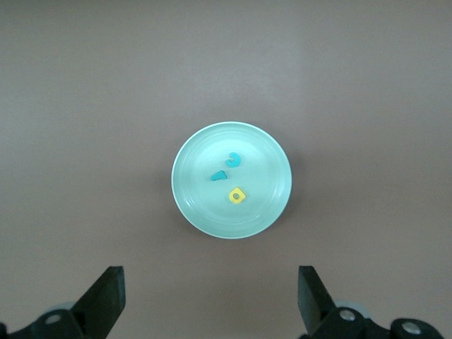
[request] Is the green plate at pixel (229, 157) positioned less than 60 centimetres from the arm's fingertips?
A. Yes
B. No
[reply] A
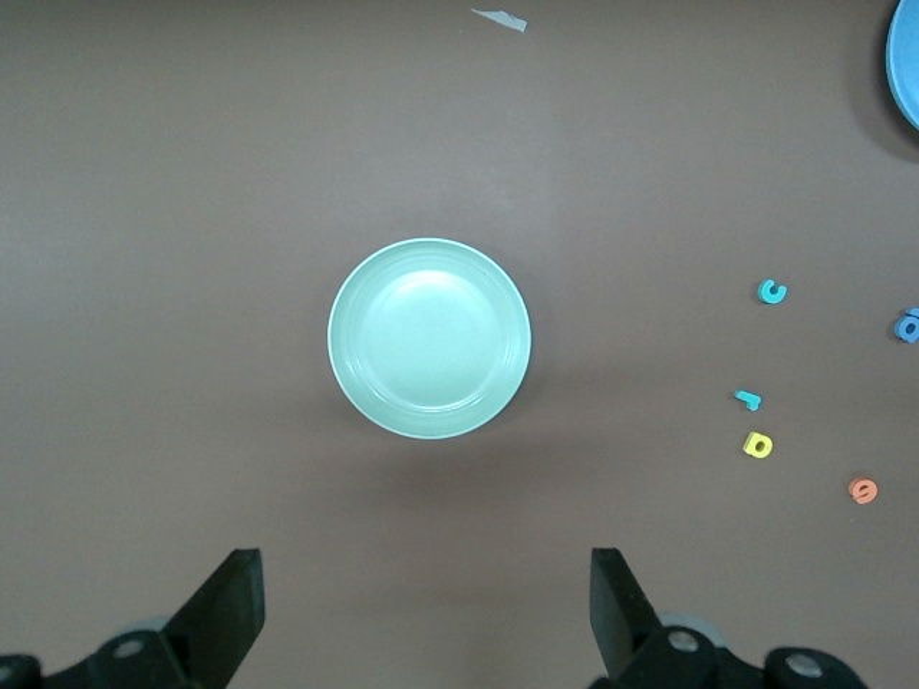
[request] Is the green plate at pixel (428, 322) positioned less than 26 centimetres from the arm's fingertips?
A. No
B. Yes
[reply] A
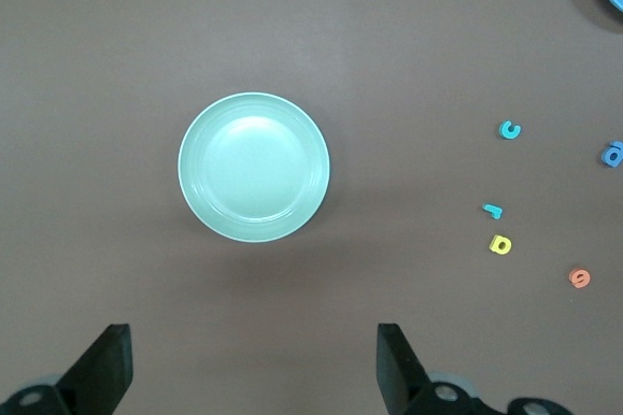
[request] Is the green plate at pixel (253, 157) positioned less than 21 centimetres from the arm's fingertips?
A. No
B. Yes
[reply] A
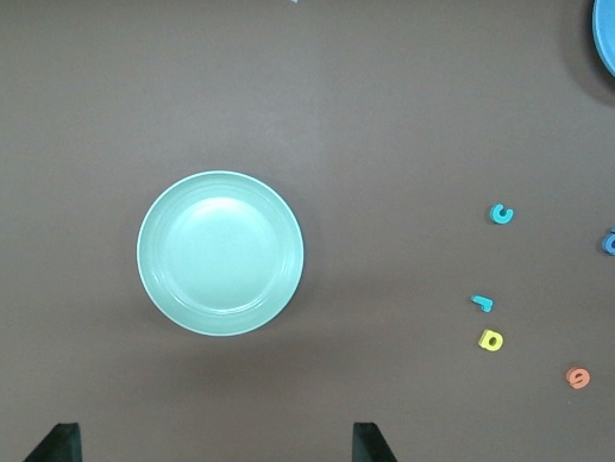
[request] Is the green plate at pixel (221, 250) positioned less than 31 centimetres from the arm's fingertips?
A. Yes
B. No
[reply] B
